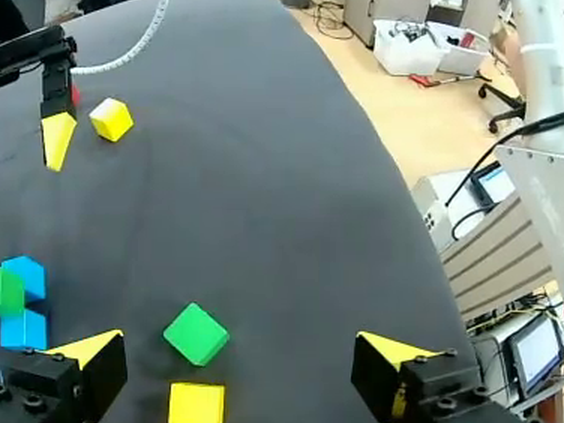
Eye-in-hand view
How much jaw opening does the green cube require? Measure in centimetres. Leave out the unit.
Answer: 3.6
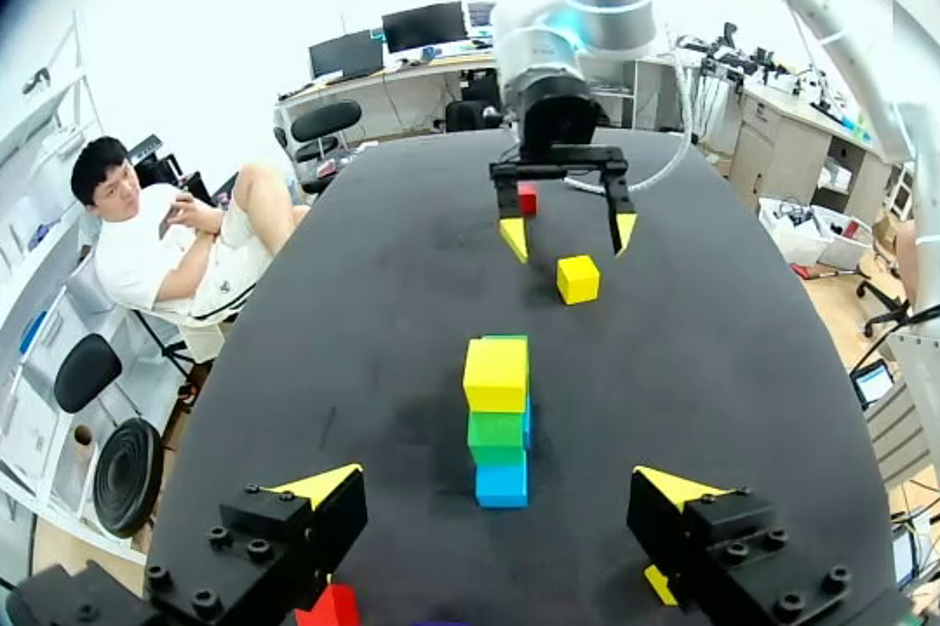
How much jaw opening does the pyramid require? Measure in centimetres. Leave out the unit.
Answer: 3.5
